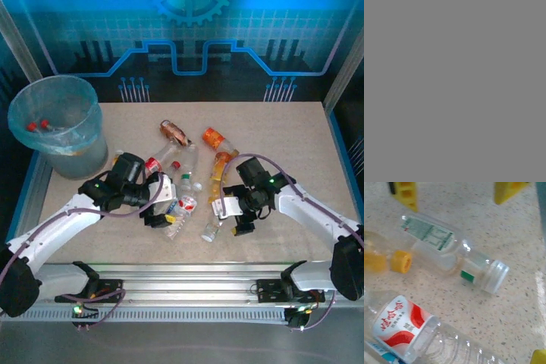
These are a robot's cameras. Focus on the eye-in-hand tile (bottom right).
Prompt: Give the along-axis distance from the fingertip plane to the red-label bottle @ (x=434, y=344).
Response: 3.4 inches.

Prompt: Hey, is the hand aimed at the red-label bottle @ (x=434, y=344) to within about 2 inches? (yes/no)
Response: No.

